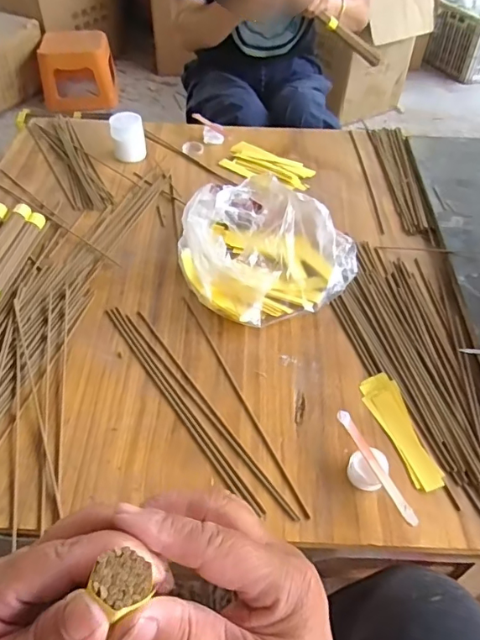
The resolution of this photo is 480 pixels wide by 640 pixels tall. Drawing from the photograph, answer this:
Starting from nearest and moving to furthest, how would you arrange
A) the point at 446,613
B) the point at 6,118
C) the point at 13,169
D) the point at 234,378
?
1. the point at 446,613
2. the point at 234,378
3. the point at 13,169
4. the point at 6,118

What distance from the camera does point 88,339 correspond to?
0.591m

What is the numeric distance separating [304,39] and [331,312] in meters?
0.908

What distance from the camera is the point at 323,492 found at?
475 millimetres

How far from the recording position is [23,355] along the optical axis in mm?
567

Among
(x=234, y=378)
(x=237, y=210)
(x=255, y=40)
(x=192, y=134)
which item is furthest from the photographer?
(x=255, y=40)

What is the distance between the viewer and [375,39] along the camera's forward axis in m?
1.574

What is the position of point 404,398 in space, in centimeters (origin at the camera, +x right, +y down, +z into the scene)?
(18.1, 8.6, 54.3)

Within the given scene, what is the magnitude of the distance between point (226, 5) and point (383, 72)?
85.2 cm

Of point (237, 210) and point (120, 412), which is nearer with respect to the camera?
point (120, 412)

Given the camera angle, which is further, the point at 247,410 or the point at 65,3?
the point at 65,3

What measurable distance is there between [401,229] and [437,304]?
0.159 meters

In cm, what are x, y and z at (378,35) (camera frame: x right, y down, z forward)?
(43.9, -90.3, 156.9)

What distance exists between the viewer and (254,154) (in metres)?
0.876

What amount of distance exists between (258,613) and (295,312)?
1.478 ft

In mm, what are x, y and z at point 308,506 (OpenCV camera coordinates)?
(65, 176, 467)

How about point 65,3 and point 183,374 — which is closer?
point 183,374

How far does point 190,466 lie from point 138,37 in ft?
7.603

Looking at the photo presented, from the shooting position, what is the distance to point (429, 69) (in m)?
2.161

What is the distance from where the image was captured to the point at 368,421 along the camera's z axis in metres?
0.530

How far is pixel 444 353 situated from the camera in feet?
1.923

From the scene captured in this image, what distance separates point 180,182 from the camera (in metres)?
0.814

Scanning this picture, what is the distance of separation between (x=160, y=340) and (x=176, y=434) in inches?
5.01
